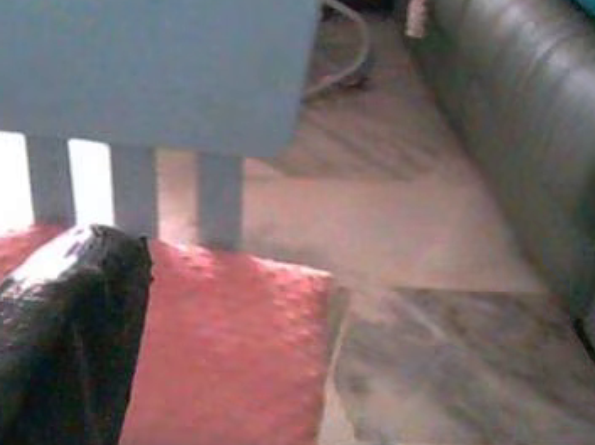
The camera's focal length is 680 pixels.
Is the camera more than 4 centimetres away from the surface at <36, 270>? Yes.
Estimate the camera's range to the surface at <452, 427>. ~93.1 centimetres.
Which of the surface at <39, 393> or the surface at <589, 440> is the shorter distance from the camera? The surface at <39, 393>.
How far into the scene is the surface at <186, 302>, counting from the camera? ~61.7 centimetres.
